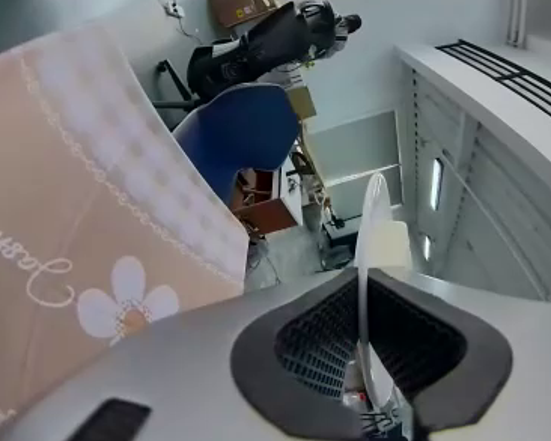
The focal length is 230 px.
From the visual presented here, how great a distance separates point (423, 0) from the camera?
5.963 ft

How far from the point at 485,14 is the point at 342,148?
3.790 meters

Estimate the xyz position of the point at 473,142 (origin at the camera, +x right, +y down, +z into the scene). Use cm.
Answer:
(218.1, -79.2, 178.7)

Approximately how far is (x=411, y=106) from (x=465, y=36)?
1.654 metres

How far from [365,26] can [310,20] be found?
104.16 inches

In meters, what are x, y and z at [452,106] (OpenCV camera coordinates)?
(2.150, -1.373, 1.986)

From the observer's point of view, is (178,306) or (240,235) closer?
(178,306)

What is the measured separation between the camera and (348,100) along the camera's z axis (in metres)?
3.367

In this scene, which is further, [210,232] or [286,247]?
[286,247]

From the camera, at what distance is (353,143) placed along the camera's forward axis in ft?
13.607

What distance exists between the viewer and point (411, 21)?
2.120m

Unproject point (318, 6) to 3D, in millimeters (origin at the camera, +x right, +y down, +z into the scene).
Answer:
(122, -991, 768)

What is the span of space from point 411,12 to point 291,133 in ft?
10.845

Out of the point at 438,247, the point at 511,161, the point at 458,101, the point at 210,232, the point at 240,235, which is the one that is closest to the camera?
the point at 210,232

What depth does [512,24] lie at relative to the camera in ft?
4.637

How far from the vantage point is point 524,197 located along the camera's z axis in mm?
1283

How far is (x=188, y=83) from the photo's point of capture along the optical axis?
43.44 inches

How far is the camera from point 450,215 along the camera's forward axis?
9.798 feet

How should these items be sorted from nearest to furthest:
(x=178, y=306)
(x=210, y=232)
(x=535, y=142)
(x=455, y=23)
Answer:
(x=178, y=306)
(x=210, y=232)
(x=535, y=142)
(x=455, y=23)

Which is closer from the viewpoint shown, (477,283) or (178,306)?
(178,306)

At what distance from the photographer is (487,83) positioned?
1.270 metres

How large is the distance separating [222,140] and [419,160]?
4481mm

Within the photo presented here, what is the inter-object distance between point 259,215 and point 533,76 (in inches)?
135.32
